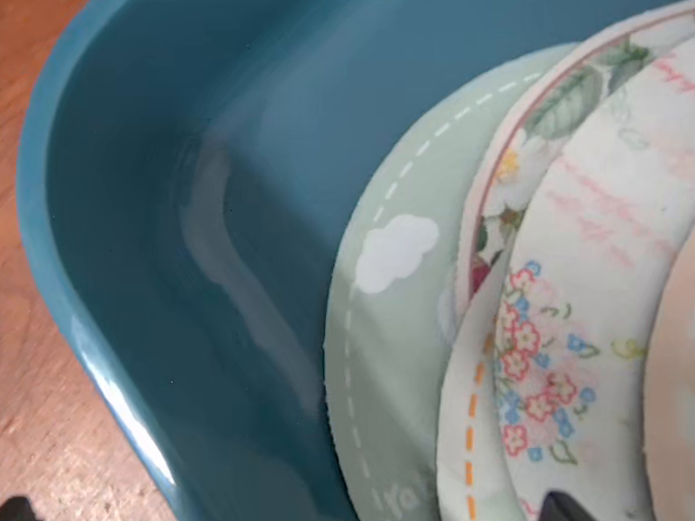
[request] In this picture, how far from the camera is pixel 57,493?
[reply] approx. 19.3 cm
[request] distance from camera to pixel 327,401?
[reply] approx. 18.8 cm
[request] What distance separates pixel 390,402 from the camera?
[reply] approx. 18.0 cm
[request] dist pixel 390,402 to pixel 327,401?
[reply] approx. 2.0 cm
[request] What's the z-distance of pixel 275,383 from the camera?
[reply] approx. 18.5 cm
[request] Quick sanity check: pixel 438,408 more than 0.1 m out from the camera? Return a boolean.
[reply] true
